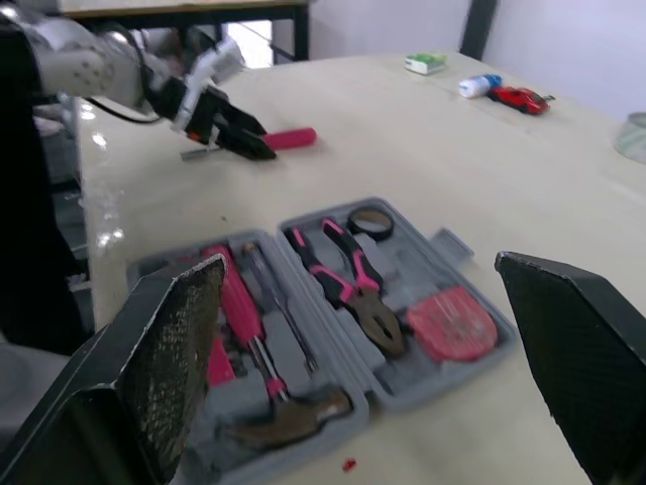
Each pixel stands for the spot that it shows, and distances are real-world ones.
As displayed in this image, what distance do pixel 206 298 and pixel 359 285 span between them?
0.760ft

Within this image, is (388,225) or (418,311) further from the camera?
(388,225)

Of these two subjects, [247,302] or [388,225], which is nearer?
[247,302]

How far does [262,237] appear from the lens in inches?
13.97

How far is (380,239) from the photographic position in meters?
0.370

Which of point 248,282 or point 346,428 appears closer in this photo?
point 346,428

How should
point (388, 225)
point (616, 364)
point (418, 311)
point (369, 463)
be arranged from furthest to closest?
point (388, 225), point (418, 311), point (369, 463), point (616, 364)

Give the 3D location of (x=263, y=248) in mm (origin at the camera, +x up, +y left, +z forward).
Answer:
(-4, 52, 348)

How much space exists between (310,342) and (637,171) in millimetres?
544

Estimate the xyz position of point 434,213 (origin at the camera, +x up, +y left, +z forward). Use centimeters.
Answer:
(3.3, -12.2, 42.8)

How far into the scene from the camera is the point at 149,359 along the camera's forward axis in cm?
6.2

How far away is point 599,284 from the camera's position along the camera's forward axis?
0.072m

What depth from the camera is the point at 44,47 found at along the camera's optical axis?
0.344 meters

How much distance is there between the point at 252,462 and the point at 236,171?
33.7 centimetres

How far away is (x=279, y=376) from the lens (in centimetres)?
25.5

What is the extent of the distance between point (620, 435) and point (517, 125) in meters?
0.672

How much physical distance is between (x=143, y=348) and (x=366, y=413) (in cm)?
20.9

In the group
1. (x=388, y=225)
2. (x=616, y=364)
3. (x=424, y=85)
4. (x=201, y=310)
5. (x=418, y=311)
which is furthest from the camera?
(x=424, y=85)

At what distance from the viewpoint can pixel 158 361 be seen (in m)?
0.064

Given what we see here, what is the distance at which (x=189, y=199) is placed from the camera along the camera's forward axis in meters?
0.427

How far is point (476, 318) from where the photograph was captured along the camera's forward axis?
294mm

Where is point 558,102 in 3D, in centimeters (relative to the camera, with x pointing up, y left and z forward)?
(26.4, -44.1, 72.4)

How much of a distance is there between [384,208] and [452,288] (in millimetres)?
115
